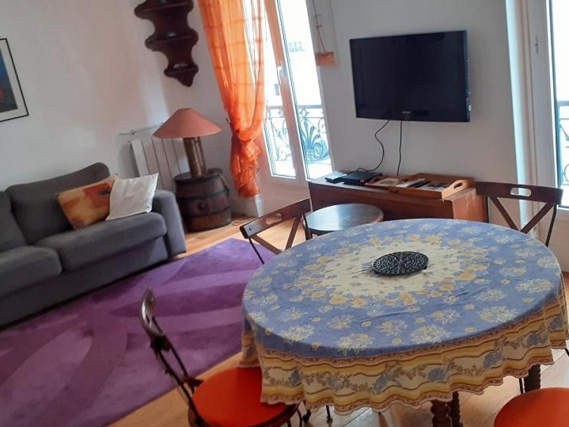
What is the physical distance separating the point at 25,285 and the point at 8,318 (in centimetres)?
26

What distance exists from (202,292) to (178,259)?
0.83 meters

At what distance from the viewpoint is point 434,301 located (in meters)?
1.94

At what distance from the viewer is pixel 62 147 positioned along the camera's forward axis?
5.33 meters

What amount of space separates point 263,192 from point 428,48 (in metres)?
2.55

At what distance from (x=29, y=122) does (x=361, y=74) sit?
2.80 meters

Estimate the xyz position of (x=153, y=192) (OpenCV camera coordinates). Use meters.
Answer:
(-1.03, -0.16, 4.90)

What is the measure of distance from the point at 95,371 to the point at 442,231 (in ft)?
6.96

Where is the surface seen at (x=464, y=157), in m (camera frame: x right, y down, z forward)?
(1.15, -0.36, 3.87)

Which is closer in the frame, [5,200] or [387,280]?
[387,280]

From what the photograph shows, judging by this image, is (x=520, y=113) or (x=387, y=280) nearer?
(x=387, y=280)

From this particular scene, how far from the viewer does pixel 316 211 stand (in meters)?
4.21

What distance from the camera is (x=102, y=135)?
218 inches

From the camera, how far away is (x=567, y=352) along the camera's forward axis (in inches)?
102

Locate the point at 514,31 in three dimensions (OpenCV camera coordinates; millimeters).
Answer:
(1299, -1027, 3409)

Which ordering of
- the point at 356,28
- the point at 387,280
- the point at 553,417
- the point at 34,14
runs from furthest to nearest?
1. the point at 34,14
2. the point at 356,28
3. the point at 387,280
4. the point at 553,417

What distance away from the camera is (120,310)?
423cm

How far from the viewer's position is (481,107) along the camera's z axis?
12.0 feet

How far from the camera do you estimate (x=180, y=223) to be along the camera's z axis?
5019mm

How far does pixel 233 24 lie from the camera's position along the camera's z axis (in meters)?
5.05

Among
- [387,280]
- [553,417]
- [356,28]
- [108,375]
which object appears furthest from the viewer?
[356,28]

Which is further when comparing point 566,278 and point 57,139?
point 57,139

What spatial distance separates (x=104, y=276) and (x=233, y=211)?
1768 millimetres
